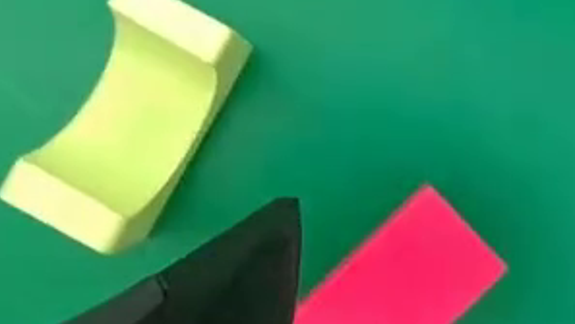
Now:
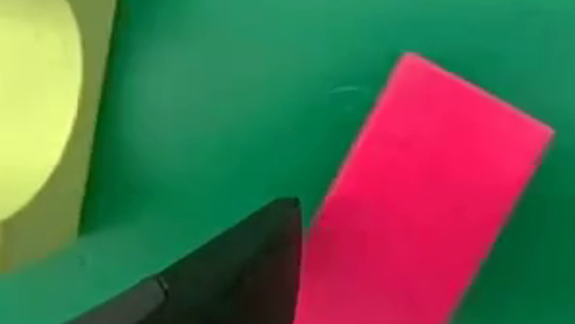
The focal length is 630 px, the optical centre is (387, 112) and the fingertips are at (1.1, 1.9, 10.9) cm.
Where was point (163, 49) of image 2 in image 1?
[252, 119]
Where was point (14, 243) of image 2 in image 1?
[127, 234]
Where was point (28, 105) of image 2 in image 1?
[152, 134]
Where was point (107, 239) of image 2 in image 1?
[168, 243]
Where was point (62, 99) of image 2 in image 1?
[179, 140]
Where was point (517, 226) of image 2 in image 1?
[469, 322]
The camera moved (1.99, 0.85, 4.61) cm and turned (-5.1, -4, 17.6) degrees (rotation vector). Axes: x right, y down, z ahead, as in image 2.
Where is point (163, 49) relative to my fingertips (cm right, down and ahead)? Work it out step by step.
In image 1: (252, 119)
Lens distortion: small
Without the rotation = (252, 119) rotated by (5.1, 4, -17.6) degrees = (297, 97)
Shift in x = 297 − 163 = 134 px
Pixels from centre = 297 − 387 = -90 px
Depth = (focal length × move right − pixels from centre × move ahead) ÷ shift = (630 × 1.99 − (-90) × 4.61) ÷ 134 = (1253.7 − (-414.9)) ÷ 134 = 1668.6 ÷ 134 = 12.5 cm
Right of the camera = (x − centre x) × depth ÷ focal length = (163 − 387) × 12.5 ÷ 630 = -4.4 cm
Down from the camera = (y − centre y) × depth ÷ focal length = (49 − 112) × 12.5 ÷ 630 = -1.2 cm
Offset = (right, down, depth) − fingertips = (-4.4, -1.2, 12.5) − (1.1, 1.9, 10.9) = (-5.5, -3.1, 1.6) cm
Between the fingers? no
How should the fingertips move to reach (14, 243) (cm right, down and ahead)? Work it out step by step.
In image 1: (127, 234)
Lens distortion: small
Without the rotation = (127, 234) rotated by (5.1, 4, -17.6) degrees = (219, 238)
Shift in x = 219 − 14 = 205 px
Pixels from centre = 219 − 387 = -168 px
Depth = (focal length × move right − pixels from centre × move ahead) ÷ shift = (630 × 1.99 − (-168) × 4.61) ÷ 205 = (1253.7 − (-774.48)) ÷ 205 = 2028.18 ÷ 205 = 9.9 cm
Right of the camera = (x − centre x) × depth ÷ focal length = (14 − 387) × 9.9 ÷ 630 = -5.9 cm
Down from the camera = (y − centre y) × depth ÷ focal length = (243 − 112) × 9.9 ÷ 630 = 2.1 cm
Offset = (right, down, depth) − fingertips = (-5.9, 2.1, 9.9) − (1.1, 1.9, 10.9) = (-7.0, 0.2, -1.0) cm
Between the fingers? no
